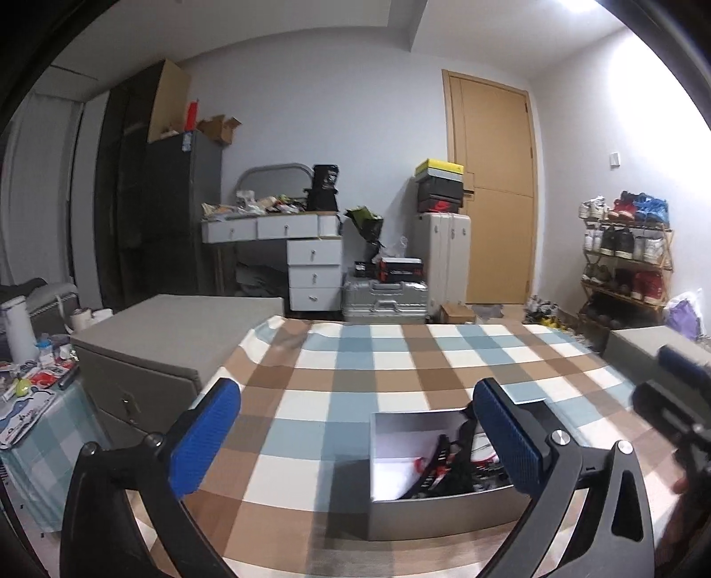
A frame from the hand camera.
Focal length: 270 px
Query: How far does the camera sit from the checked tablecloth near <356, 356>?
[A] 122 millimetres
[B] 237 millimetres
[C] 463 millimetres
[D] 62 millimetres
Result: C
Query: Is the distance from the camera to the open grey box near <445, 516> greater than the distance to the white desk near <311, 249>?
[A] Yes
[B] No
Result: B
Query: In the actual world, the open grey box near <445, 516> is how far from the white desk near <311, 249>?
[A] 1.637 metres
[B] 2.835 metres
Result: A
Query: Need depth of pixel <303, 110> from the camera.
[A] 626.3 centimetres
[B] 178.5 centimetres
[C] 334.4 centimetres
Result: B
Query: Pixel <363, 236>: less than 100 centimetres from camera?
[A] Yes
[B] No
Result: B
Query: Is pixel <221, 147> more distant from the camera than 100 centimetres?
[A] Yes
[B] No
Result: A
